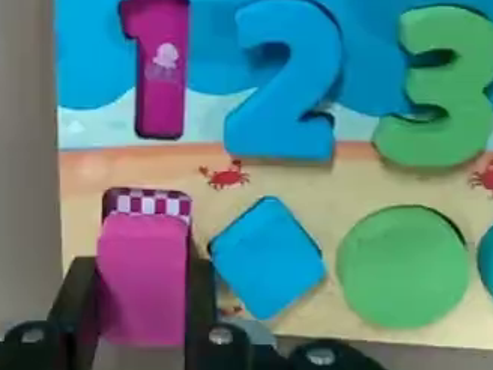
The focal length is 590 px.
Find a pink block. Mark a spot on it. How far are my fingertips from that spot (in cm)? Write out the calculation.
Where the fingertips would meet: pixel (144, 289), depth ~ 15.6 cm
Pink block: pixel (140, 248), depth ~ 13.6 cm
Forward = object depth - fingertip depth = 13.6 - 15.6 = -2.0 cm
Right of the fingertips ~ 0.0 cm
Down from the fingertips ~ -1.6 cm
Total distance = sqrt(forward**2 + right**2 + down**2) = sqrt((-2.0)**2 + 0.0**2 + (-1.6)**2) = 2.6 cm
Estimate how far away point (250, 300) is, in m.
0.141
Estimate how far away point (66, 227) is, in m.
0.145
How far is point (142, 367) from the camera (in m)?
0.180
